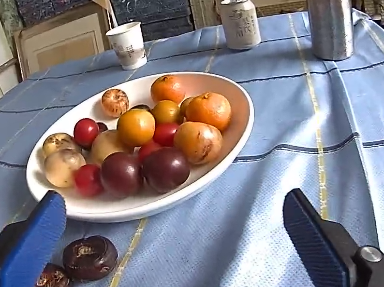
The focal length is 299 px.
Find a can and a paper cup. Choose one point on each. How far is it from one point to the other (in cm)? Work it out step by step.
Can: pixel (240, 24), depth ≈ 49.4 cm
Paper cup: pixel (128, 46), depth ≈ 57.0 cm
Offset in the image plane ≈ 20.7 cm
Depth offset = 57.0 - 49.4 = 7.6 cm
Distance = sqrt(offset in the image plane^2 + depth offset^2) = sqrt(20.7^2 + 7.6^2) = 22.1 cm
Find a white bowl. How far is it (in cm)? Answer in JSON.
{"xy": [198, 188], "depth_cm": 21.7}
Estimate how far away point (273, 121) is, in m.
0.318
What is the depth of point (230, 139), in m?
0.271
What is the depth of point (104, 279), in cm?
19.9
